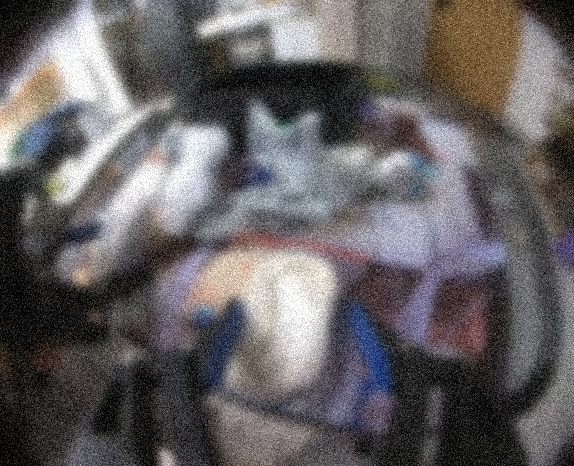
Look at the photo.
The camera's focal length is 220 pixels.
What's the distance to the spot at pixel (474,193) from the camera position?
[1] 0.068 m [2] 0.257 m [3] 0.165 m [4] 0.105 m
3
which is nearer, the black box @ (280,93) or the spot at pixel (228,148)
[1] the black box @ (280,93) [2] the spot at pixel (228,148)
1
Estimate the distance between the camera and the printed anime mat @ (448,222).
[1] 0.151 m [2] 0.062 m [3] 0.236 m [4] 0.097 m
1
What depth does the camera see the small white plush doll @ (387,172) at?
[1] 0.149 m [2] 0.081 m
1
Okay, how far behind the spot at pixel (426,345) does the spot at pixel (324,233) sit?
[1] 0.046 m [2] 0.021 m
1
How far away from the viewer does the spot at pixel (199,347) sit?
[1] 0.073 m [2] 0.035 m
1
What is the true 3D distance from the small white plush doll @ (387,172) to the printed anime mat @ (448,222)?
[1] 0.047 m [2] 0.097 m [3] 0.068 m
3
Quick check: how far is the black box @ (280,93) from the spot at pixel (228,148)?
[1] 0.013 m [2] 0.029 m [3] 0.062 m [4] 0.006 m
3
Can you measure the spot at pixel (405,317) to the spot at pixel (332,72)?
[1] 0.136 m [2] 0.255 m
2
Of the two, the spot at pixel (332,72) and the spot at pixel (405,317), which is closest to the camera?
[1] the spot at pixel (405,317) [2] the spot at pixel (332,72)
1
